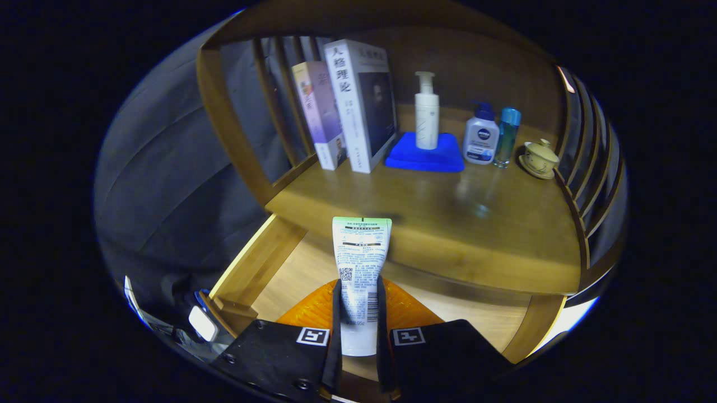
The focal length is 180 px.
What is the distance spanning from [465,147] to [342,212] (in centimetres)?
26.4

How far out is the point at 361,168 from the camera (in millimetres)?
317

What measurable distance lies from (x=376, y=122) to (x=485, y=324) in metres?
0.436

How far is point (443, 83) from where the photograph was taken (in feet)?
0.907

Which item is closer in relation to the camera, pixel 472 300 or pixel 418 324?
pixel 418 324

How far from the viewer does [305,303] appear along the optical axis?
96 millimetres

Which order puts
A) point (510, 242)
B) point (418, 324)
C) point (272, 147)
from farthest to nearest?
point (272, 147) → point (510, 242) → point (418, 324)

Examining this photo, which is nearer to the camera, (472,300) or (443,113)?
(472,300)

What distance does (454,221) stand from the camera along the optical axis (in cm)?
21.7

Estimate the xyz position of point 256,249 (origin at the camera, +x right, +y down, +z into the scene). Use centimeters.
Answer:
(-18.5, 8.0, 27.2)

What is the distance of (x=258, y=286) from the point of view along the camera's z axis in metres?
0.285

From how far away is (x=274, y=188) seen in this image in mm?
306

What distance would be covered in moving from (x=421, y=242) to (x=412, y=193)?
0.094 meters

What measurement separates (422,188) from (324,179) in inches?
6.80

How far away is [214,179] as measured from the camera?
1.992ft

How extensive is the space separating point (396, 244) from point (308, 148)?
285 mm

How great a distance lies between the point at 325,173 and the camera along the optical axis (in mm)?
339

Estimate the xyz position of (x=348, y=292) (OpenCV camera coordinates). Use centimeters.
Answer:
(-1.2, 7.4, 12.8)

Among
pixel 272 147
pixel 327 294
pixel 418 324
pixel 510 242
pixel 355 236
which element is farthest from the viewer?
pixel 272 147

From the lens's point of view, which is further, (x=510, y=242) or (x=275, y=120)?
(x=275, y=120)

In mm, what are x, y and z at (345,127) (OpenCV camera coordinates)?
(-28, -149, 263)

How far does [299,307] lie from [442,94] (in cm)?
46.5

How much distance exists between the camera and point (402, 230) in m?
0.220
